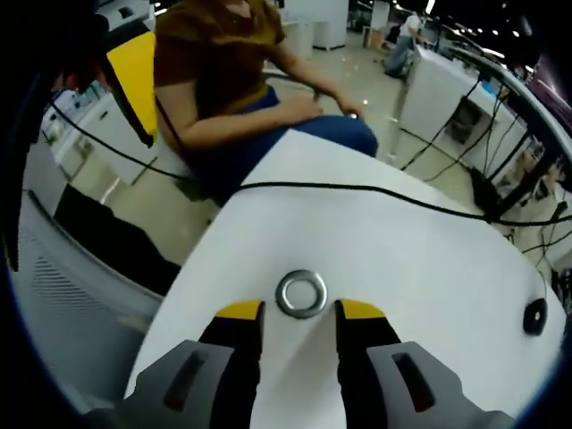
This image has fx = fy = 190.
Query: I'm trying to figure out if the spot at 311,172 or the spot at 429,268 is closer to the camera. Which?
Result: the spot at 429,268
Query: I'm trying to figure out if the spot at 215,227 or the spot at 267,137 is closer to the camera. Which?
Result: the spot at 215,227
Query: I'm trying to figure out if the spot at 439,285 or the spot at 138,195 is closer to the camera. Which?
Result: the spot at 439,285
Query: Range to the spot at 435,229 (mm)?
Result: roughly 143 mm
